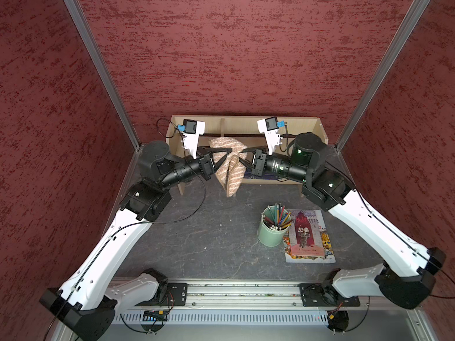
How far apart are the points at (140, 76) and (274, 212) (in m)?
0.825
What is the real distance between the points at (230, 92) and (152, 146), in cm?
65.3
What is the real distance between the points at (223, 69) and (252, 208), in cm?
63.4
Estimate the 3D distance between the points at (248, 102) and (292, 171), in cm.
63.8
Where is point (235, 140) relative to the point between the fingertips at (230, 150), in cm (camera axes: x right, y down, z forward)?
1.3, -2.6, -0.7
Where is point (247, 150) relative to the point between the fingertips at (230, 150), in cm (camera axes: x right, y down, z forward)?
4.6, 0.1, -2.1
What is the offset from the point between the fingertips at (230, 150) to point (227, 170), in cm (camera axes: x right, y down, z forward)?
-0.6, 5.4, -1.2
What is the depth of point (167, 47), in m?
0.850
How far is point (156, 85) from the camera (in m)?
0.985
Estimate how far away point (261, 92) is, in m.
1.006
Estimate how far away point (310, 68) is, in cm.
91.5
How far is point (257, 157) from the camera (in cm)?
53.5
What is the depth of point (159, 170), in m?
0.453
